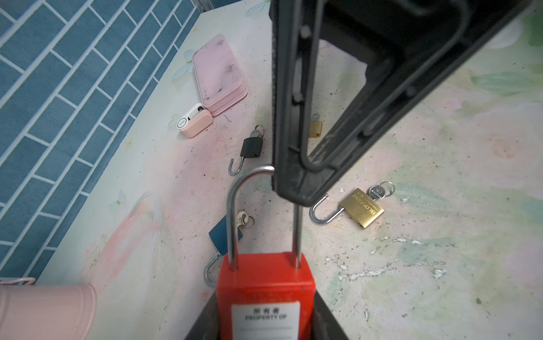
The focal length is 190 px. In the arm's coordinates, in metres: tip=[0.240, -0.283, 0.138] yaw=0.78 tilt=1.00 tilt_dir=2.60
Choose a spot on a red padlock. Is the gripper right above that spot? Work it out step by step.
Red padlock: at (266, 284)
Spot straight below the gripper: (262, 296)
Error right in the image: about 0.011 m
Error up in the image: about 0.004 m
Image right, in the arm's axes = (cos(yaw), sin(yaw)) = (cos(0.78), sin(0.78)) = (0.711, 0.703)
Image up, in the arm's axes = (-sin(yaw), cos(yaw)) = (-0.703, 0.711)
Move = error right * image right + error up * image up = 0.011 * (0.711, 0.703) + 0.004 * (-0.703, 0.711) = (0.005, 0.011) m
New position = tip + move = (0.240, -0.283) + (0.005, 0.011) = (0.245, -0.272) m
Length of the move = sqrt(0.005^2 + 0.011^2) = 0.012 m
Lined up (within 0.02 m)? 0.012 < 0.02, so yes
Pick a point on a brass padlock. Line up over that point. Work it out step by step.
Brass padlock: at (359, 204)
Spot straight below the gripper: (262, 296)
Error right in the image: about 0.067 m
Error up in the image: about 0.080 m
Image right, in the arm's axes = (cos(yaw), sin(yaw)) = (cos(0.78), sin(0.78)) = (0.711, 0.703)
Image up, in the arm's axes = (-sin(yaw), cos(yaw)) = (-0.703, 0.711)
Move = error right * image right + error up * image up = 0.067 * (0.711, 0.703) + 0.080 * (-0.703, 0.711) = (-0.009, 0.104) m
New position = tip + move = (0.240, -0.283) + (-0.009, 0.104) = (0.231, -0.179) m
Length of the move = sqrt((-0.009)^2 + 0.104^2) = 0.104 m
Already lined up (within 0.02 m)? 0.104 >= 0.02, so no
